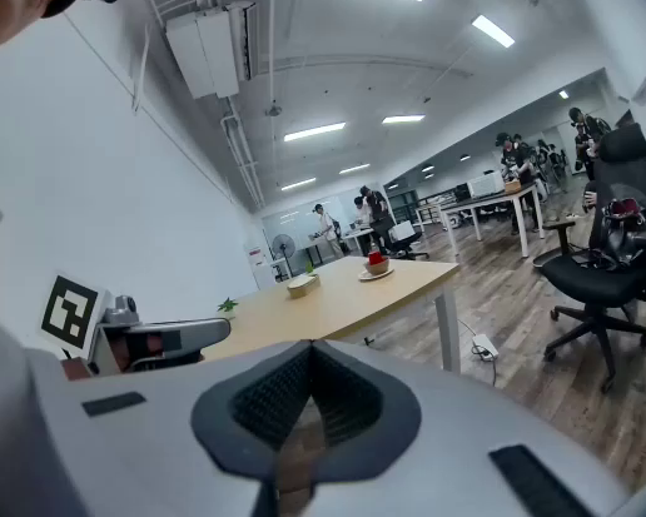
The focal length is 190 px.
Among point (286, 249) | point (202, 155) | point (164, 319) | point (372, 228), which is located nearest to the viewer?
point (164, 319)

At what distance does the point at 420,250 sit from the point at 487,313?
255.2 centimetres

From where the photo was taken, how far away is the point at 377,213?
3.74 m

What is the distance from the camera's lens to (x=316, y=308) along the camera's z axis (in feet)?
2.14

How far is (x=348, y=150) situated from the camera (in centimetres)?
577.0

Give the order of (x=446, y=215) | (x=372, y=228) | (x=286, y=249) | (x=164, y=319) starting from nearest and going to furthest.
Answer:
1. (x=164, y=319)
2. (x=446, y=215)
3. (x=372, y=228)
4. (x=286, y=249)

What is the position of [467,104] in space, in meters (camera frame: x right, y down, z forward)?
(3.312, -3.410, 2.890)

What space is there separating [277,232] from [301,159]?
246.8 centimetres

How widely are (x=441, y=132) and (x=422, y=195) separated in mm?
2003

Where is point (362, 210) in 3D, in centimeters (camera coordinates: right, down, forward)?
(92.5, -110.7, 428.9)

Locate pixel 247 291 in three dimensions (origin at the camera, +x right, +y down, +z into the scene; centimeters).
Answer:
(-91.1, 39.9, 217.7)

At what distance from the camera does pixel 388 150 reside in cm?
546.6

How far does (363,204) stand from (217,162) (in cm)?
321.9

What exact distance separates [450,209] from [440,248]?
102.3cm

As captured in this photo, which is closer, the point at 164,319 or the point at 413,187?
the point at 164,319

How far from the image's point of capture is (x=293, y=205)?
5645 mm

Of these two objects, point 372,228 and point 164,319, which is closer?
point 164,319

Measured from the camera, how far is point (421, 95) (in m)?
3.48

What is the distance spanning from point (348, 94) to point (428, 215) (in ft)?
13.71

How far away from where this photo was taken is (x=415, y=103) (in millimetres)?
3806

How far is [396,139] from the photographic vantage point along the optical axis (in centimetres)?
507.6

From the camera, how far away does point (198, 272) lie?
1.09m
